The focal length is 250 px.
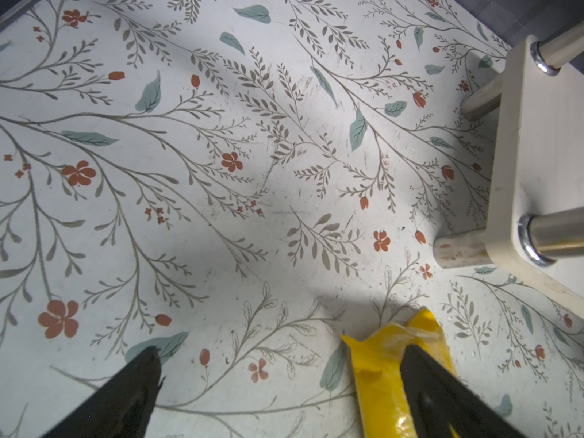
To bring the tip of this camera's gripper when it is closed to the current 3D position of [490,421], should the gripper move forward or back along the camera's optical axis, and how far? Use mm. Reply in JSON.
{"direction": "back", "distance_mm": 31}

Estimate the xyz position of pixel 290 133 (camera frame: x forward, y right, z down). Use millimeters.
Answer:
(195, -2, -63)

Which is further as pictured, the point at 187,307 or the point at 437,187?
the point at 437,187

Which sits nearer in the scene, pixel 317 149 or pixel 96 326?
pixel 96 326

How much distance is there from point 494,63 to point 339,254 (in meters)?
0.32

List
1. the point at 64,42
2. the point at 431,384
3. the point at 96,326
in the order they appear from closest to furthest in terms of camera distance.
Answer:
1. the point at 431,384
2. the point at 96,326
3. the point at 64,42

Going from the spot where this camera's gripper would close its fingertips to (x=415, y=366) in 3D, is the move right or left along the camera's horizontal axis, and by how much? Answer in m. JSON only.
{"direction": "right", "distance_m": 0.048}

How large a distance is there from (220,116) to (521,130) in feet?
0.70

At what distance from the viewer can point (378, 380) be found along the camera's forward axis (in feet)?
0.44

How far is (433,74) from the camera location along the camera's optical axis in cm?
27.0

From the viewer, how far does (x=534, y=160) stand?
17.5cm

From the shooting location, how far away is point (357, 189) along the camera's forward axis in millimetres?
203

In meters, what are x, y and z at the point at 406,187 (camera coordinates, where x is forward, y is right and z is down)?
(0.220, 0.100, -0.025)

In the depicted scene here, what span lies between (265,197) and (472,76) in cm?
28.8

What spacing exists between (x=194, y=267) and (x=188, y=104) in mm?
108

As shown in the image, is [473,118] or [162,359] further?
[473,118]

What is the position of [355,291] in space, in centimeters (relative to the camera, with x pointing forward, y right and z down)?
(18.0, 4.5, 4.9)

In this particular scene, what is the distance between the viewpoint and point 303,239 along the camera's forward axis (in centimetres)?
17.6

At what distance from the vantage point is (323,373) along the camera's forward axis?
0.518ft

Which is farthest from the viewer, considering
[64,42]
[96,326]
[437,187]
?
[437,187]

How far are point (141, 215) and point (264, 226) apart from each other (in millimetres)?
77

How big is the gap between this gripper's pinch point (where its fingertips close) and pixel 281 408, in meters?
0.07

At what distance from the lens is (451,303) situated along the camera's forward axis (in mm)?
206

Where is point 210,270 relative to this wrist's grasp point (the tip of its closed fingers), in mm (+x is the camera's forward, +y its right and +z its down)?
(57, -46, -21)

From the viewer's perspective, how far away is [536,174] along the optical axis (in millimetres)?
172

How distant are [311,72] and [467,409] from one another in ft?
0.74

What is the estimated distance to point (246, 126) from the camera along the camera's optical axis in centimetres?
18.3
